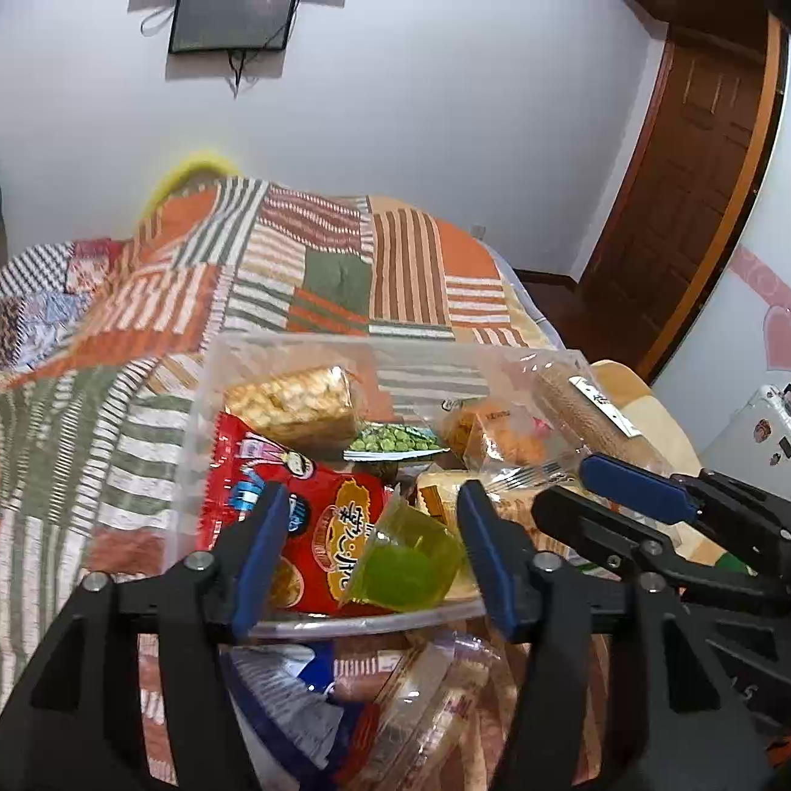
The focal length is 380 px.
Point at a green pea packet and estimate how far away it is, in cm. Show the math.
Position in the image: (379, 440)
Edge pixels: (353, 441), (439, 441)
Size in pixels = 439 − 353 = 86 px
True size ≈ 5.0 cm
Distance = focal length × true size / size in pixels = 380 × 5.0 / 86 = 22.1 cm
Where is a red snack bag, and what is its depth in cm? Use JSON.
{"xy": [335, 509], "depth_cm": 16.9}
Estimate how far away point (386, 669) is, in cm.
15.1
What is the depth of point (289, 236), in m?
0.497
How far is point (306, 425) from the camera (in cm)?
19.9
